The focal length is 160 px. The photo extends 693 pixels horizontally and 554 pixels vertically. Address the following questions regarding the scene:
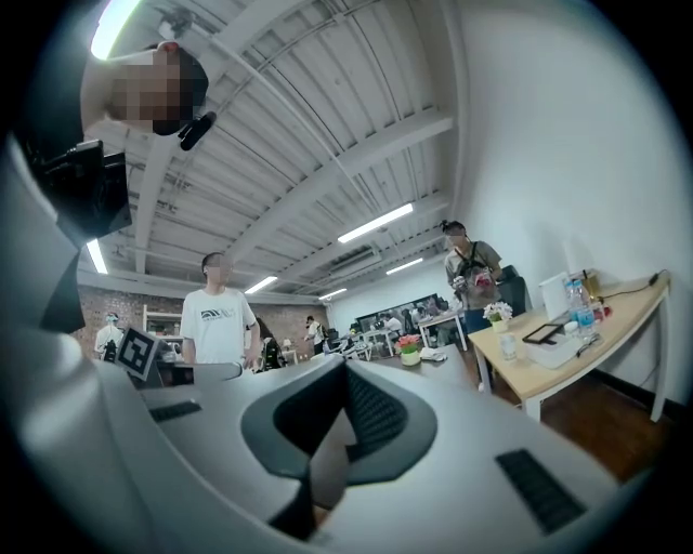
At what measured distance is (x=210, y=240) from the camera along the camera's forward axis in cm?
251.1

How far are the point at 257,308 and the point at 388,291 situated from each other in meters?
4.135

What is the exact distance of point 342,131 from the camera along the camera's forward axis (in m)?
1.523

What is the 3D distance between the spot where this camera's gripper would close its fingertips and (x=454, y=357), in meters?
1.066

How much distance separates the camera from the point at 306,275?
4.826 meters

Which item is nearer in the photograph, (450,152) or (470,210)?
(450,152)

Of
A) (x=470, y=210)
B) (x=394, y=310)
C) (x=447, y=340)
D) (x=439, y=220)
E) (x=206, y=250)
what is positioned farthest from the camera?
(x=394, y=310)

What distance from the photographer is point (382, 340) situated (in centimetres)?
516.0

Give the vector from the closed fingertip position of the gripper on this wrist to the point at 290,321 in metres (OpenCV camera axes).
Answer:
(-1.809, 1.468, 4.881)

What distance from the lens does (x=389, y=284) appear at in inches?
206.85

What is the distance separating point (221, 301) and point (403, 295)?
15.934ft

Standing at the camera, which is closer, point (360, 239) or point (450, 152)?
point (450, 152)

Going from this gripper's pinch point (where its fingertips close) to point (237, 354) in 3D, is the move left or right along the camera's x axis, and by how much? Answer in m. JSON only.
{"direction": "left", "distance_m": 0.784}

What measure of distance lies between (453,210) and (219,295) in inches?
155.80

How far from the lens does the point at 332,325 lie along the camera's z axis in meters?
5.681

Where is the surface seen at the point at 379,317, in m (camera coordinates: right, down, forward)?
(1.065, 1.417, 5.229)

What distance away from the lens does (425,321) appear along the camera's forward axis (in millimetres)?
3222

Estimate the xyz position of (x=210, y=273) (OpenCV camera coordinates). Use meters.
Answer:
(-0.985, -0.011, 0.978)

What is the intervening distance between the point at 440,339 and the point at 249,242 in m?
4.375

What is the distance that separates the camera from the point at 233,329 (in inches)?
40.08

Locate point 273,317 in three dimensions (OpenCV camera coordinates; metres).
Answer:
(-2.273, 1.323, 4.695)

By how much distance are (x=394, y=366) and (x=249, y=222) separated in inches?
112.83

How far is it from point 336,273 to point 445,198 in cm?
338.9

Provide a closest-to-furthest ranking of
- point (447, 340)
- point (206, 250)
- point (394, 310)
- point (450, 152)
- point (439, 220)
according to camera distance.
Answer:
point (450, 152), point (206, 250), point (447, 340), point (439, 220), point (394, 310)

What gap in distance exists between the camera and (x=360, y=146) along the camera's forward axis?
1.649 meters

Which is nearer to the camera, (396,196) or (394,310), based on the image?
(396,196)

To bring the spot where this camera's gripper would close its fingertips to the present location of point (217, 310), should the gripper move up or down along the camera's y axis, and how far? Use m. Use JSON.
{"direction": "down", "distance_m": 0.199}
